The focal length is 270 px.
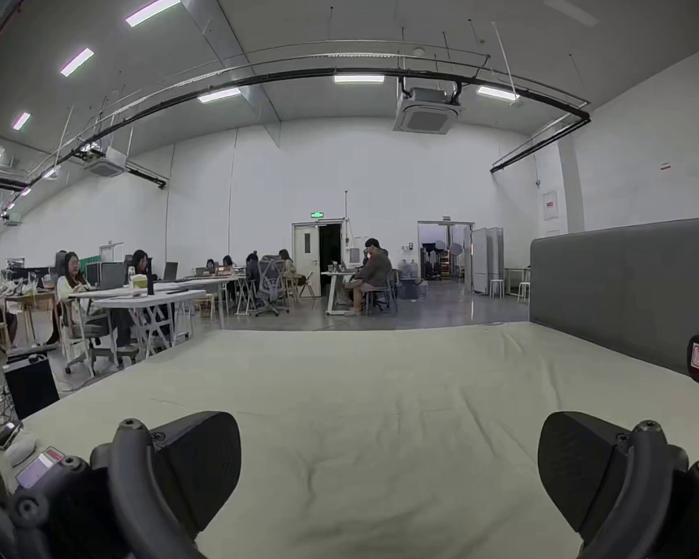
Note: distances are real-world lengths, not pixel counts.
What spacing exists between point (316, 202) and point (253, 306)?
3.54m

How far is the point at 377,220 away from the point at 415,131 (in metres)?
3.21

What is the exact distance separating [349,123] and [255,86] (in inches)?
120.28

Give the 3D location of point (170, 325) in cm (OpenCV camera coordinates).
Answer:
(-136.2, 33.0, 172.3)

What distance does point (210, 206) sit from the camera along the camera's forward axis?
722.9 centimetres

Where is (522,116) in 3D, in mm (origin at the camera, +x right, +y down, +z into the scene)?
(4876, -4904, 5698)

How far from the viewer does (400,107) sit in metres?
3.56

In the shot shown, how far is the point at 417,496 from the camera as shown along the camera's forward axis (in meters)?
0.31

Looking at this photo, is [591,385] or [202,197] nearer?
[591,385]

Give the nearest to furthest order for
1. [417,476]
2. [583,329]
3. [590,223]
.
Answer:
[417,476] → [583,329] → [590,223]

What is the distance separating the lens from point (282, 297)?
16.054 ft

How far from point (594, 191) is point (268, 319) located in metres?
8.84

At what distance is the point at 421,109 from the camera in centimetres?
350.1

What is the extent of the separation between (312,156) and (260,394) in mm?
7522

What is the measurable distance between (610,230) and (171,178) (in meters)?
10.00

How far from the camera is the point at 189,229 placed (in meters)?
7.27

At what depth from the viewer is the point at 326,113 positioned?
266.27 inches

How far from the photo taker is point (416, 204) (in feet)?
23.45

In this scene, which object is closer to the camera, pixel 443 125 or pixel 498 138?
pixel 443 125

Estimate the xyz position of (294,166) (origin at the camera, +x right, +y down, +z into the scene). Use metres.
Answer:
(-1.646, -3.227, 7.147)

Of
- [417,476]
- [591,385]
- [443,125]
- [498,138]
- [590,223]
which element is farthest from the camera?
[498,138]

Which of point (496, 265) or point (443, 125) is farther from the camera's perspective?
point (496, 265)

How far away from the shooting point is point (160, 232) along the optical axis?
728.6cm
